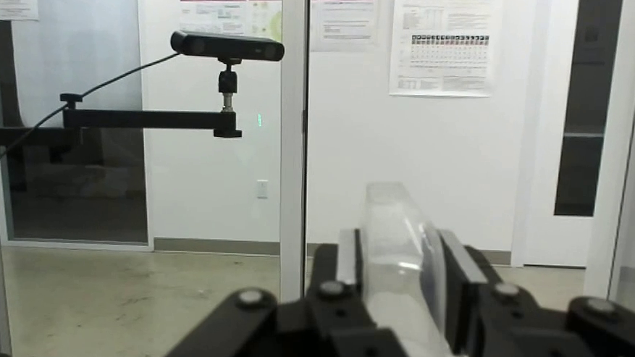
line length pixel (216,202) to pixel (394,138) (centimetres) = 119
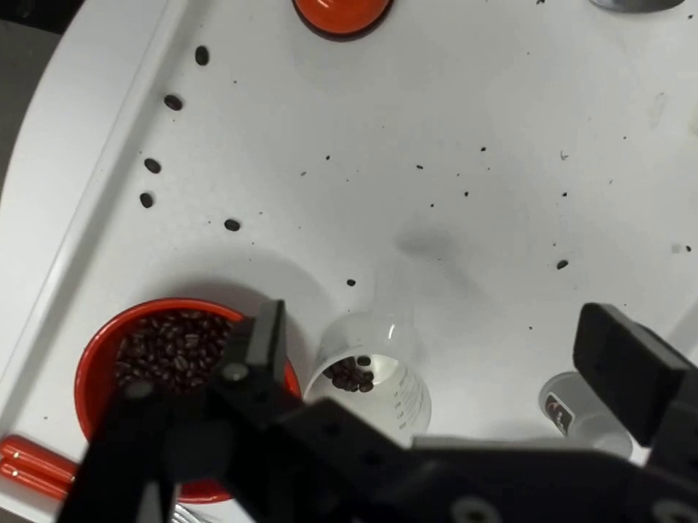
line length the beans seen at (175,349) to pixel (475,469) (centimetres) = 33
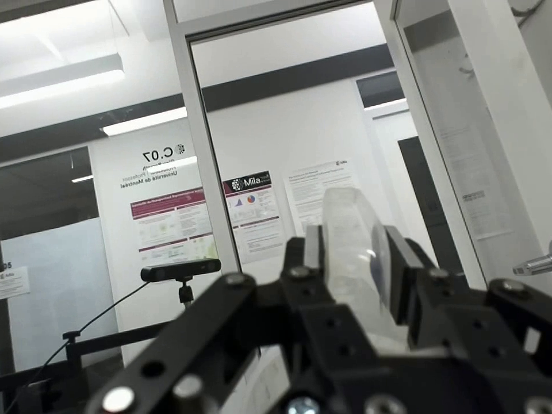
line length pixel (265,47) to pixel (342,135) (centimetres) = 96
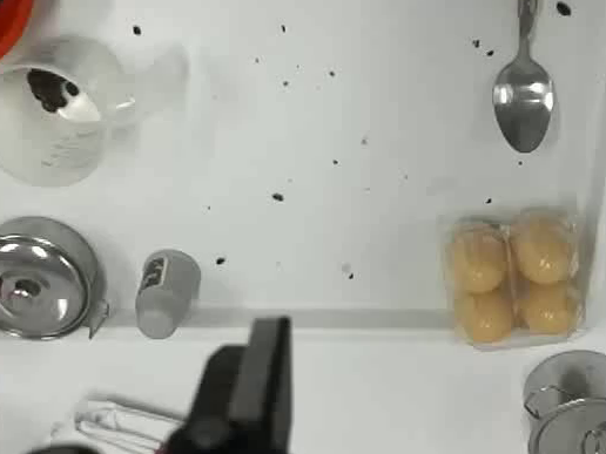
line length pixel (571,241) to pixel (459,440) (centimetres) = 25
